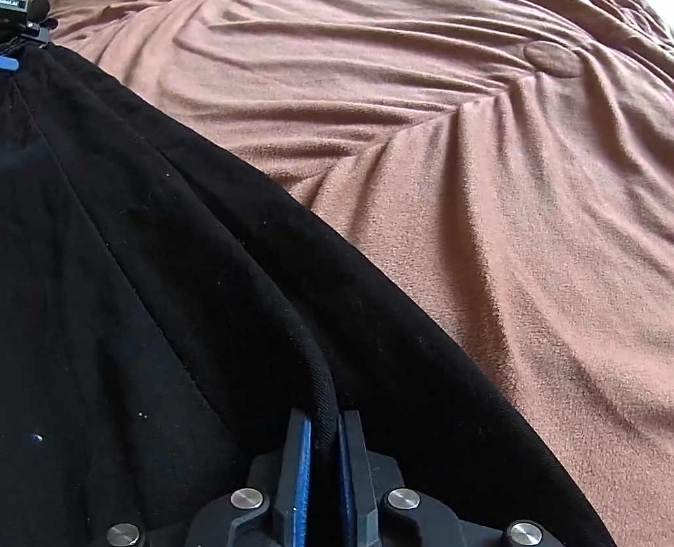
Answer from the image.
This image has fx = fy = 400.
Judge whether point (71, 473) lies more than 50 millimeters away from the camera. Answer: Yes
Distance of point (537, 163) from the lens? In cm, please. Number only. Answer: 22
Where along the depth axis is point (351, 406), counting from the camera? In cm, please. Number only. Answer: 13
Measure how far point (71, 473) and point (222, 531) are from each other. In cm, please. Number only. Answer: 9
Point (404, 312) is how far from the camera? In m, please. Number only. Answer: 0.13
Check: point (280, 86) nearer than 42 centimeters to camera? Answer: Yes
